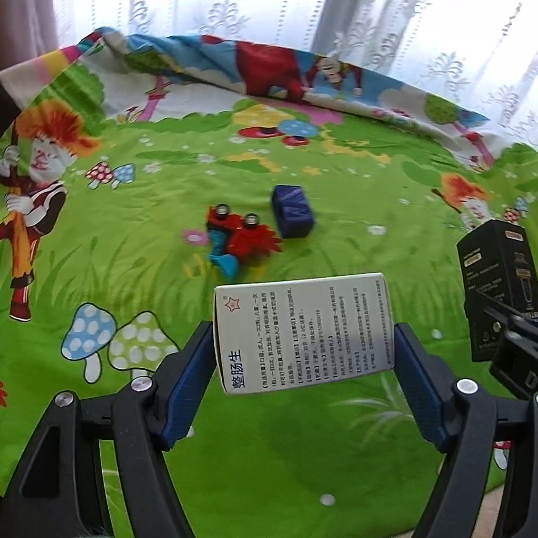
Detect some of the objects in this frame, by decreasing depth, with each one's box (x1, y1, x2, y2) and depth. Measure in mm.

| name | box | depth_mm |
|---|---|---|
| dark blue block | [271, 185, 314, 238] | 264 |
| red toy | [207, 204, 281, 262] | 233 |

